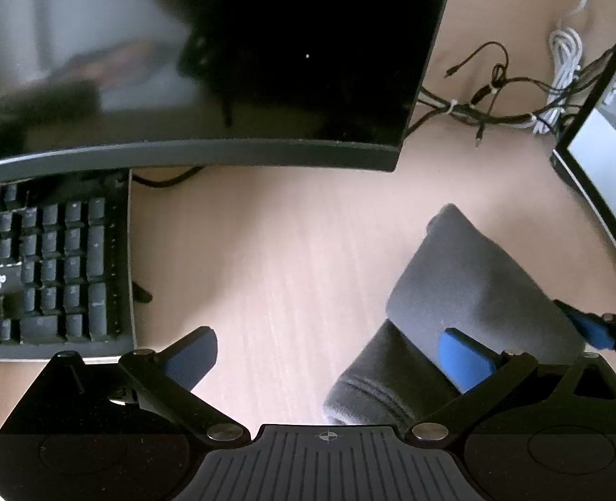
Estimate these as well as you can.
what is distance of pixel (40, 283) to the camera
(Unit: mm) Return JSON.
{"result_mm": 184}
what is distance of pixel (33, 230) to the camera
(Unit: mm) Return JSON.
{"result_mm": 188}
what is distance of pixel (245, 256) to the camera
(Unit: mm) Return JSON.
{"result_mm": 266}
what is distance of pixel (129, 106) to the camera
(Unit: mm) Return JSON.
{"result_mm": 155}
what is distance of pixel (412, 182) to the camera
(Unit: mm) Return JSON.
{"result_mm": 342}
